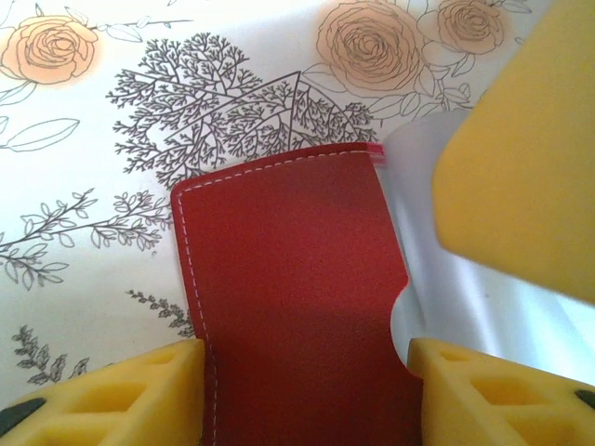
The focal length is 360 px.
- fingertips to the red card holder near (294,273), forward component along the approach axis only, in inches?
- Roughly 0.6 inches.
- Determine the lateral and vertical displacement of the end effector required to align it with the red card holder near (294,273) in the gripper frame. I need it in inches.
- 0.1 inches to the left and 0.6 inches up to line up with the red card holder near (294,273).
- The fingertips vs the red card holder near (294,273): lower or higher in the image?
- The fingertips are lower in the image.
